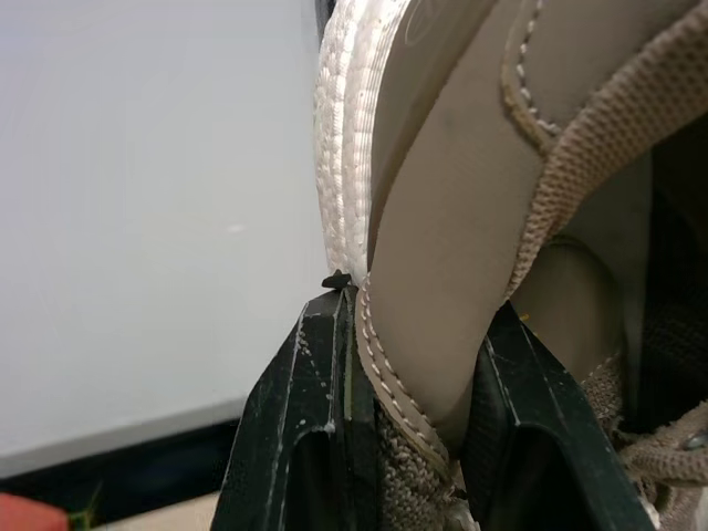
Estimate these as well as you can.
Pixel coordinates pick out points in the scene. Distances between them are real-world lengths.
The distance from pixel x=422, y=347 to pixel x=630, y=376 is 6.9 centimeters.
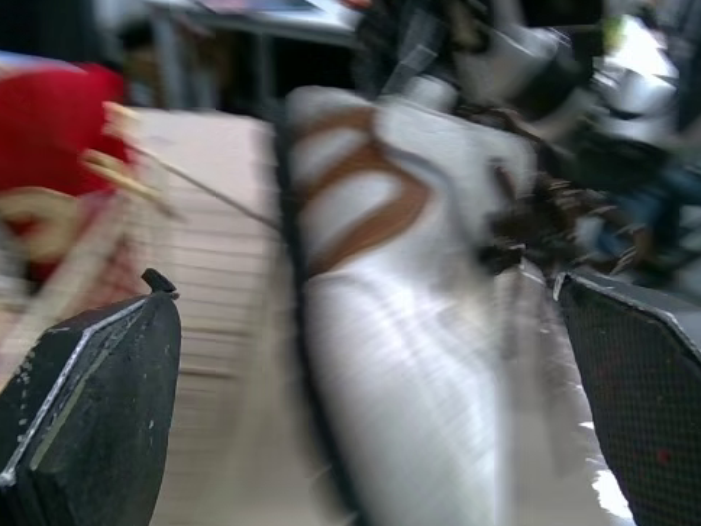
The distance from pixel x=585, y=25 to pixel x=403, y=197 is 12.1 centimeters.
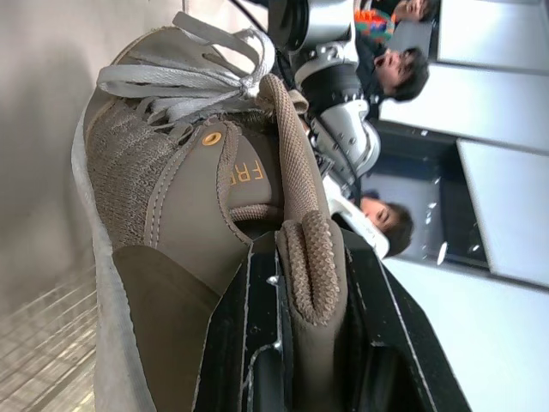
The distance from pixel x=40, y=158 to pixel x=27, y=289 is 9.8 centimeters.
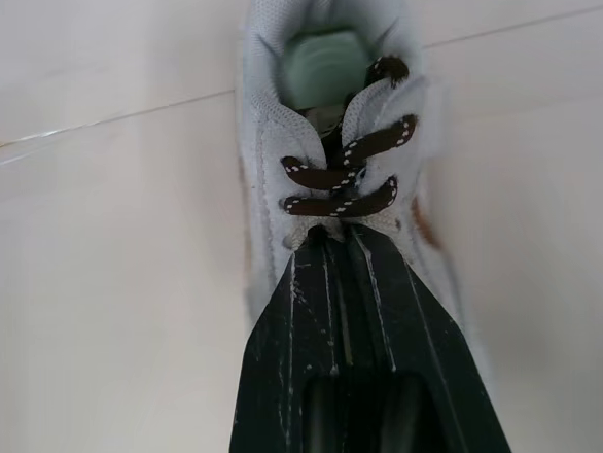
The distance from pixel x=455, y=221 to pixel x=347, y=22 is 7.5 centimeters.
